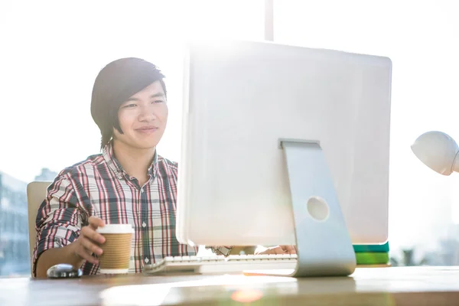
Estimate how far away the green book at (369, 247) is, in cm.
165.6
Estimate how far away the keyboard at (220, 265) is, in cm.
122.3
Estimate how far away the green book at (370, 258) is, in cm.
164.5
